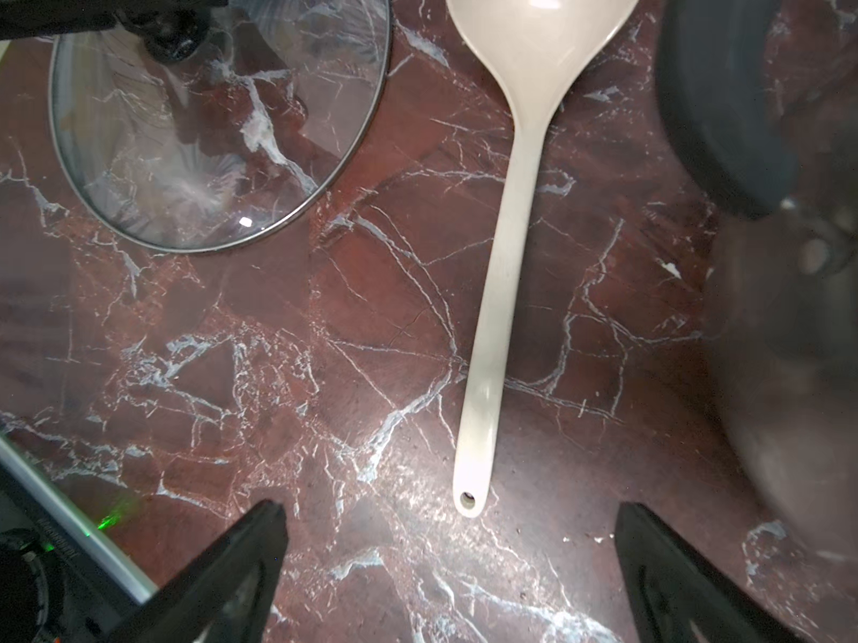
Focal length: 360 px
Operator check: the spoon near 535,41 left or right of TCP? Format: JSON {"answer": "right"}
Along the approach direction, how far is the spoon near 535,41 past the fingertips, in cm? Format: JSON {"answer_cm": 16.1}
